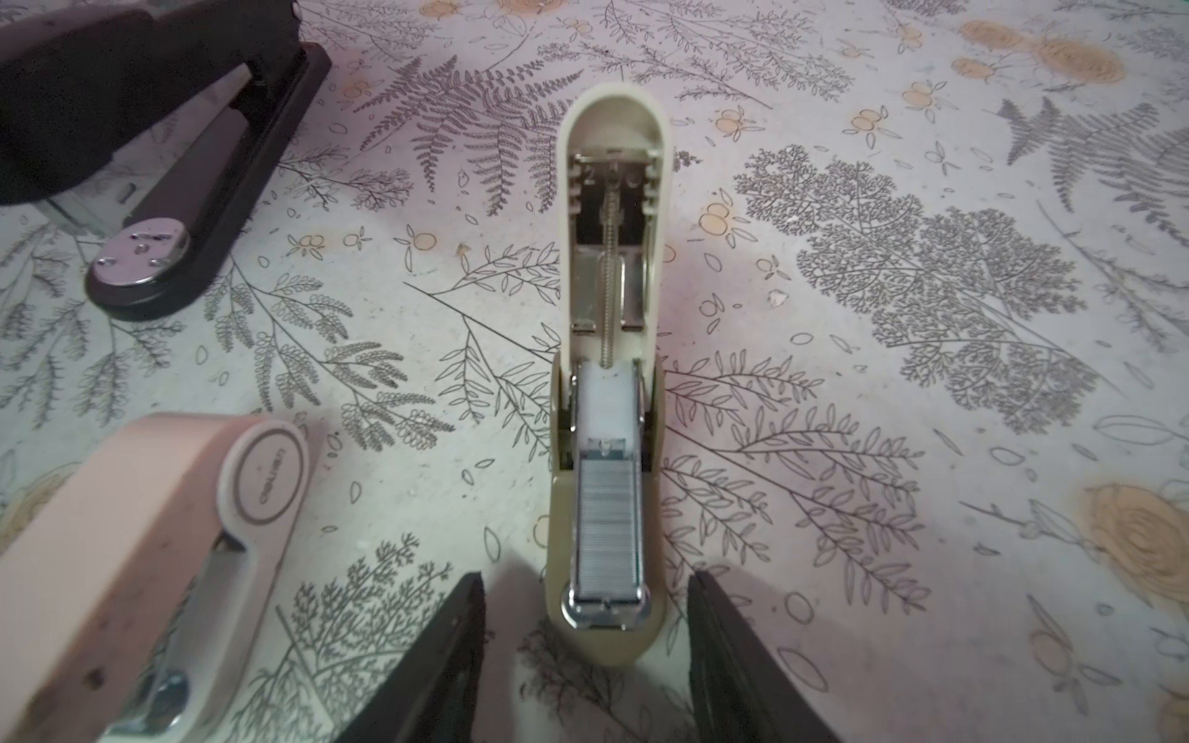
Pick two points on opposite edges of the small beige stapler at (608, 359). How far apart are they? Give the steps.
Actual span ≈ 10.7 cm
Opposite edges: (604, 664), (613, 83)
Span in pixels = √((613 - 604)² + (664 - 83)²) = 581 px
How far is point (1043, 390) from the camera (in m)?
0.125
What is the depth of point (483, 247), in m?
0.154
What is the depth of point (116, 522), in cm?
7.8
